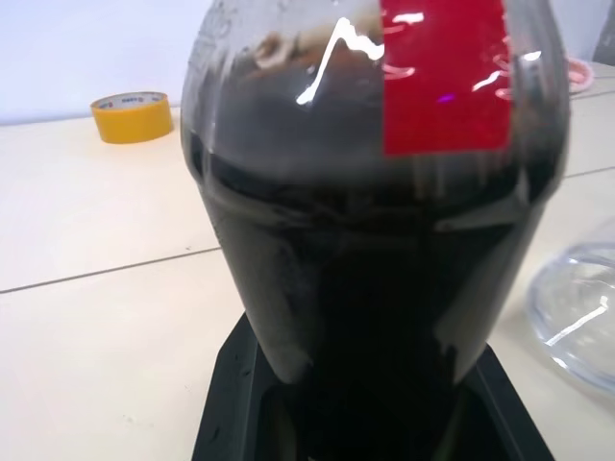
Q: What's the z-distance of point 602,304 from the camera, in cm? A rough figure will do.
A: Around 20 centimeters.
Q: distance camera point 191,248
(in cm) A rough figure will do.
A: Around 25 centimeters.
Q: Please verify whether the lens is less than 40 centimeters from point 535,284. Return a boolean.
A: True
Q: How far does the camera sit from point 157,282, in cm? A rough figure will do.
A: Around 22 centimeters.
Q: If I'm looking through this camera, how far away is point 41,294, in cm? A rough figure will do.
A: Around 22 centimeters.
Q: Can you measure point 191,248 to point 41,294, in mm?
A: Around 88 millimeters.
